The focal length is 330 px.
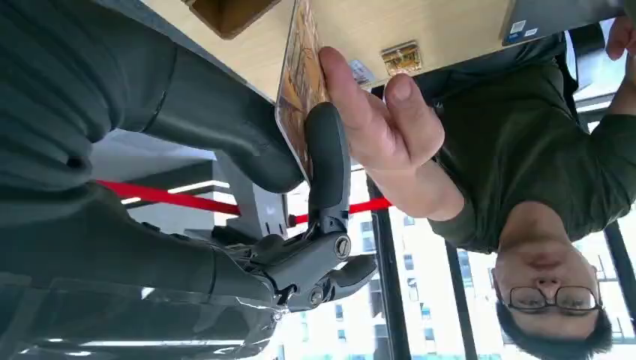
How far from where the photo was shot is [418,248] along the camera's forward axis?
3.20 m

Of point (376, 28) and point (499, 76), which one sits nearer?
point (376, 28)

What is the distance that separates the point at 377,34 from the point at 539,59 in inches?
22.24

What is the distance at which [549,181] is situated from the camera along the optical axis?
660 millimetres

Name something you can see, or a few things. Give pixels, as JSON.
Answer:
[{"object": "patterned card", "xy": [300, 83]}]

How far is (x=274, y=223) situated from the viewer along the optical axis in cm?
136.6

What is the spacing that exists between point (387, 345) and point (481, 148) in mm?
2965

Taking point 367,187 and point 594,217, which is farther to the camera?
point 367,187

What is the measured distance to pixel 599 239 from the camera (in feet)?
8.45

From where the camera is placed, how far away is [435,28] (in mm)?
453

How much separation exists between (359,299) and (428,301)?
70.0cm

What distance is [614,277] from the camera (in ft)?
8.20

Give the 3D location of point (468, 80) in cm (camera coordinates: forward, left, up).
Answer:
(82.5, -38.3, 26.1)

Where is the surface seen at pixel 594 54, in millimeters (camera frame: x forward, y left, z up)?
(699, -600, 279)

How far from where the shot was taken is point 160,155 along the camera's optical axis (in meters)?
3.09

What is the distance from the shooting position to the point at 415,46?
0.49 metres

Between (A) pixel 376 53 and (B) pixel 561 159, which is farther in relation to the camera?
(B) pixel 561 159

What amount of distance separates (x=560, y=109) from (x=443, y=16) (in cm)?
51.3
